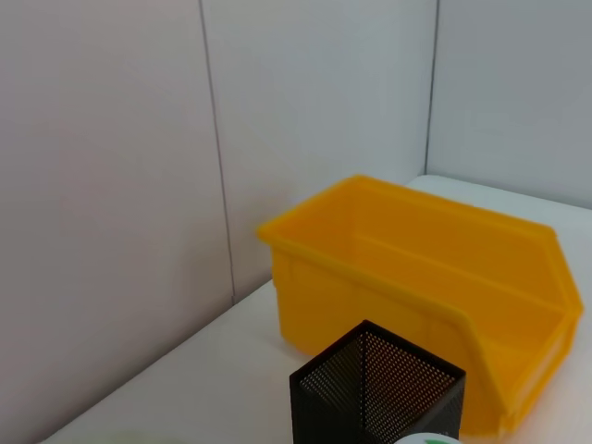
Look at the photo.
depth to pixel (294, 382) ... 12.4 in.
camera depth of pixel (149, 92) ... 16.9 in.
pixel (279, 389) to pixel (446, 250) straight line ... 7.3 in.
